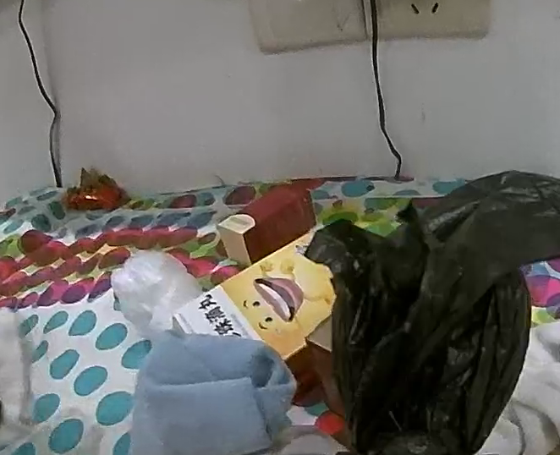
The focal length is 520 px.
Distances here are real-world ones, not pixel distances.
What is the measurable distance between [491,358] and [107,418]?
0.750 ft

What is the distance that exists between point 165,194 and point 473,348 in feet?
1.415

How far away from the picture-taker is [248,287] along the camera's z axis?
0.249 metres

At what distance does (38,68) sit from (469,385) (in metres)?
0.538

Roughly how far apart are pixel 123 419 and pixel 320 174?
0.257 meters

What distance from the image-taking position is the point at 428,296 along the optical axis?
98 millimetres

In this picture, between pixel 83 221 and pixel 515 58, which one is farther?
pixel 83 221

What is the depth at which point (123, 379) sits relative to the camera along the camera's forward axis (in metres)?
0.286

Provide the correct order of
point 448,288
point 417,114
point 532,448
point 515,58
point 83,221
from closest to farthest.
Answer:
point 448,288, point 532,448, point 515,58, point 417,114, point 83,221

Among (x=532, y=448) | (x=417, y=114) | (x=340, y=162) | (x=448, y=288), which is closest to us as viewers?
(x=448, y=288)

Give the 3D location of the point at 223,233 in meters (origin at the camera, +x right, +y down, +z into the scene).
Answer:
(-0.038, 0.004, 0.353)

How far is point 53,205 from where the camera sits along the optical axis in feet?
1.749

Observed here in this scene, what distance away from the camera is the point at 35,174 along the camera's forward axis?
0.581 m

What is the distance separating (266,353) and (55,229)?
1.343 ft

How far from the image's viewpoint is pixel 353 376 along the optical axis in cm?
10.4

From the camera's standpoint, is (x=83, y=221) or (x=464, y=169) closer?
(x=464, y=169)

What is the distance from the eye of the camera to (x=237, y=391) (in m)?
0.162

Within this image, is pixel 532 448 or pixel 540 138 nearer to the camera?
pixel 532 448

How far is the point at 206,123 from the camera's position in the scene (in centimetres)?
45.3

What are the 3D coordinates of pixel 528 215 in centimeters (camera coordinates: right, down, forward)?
(5.4, -0.4, 10.5)

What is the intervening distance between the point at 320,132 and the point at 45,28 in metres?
0.308

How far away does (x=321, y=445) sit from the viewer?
0.549 feet

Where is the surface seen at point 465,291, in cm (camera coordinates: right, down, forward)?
(3.6, 1.2, 9.7)
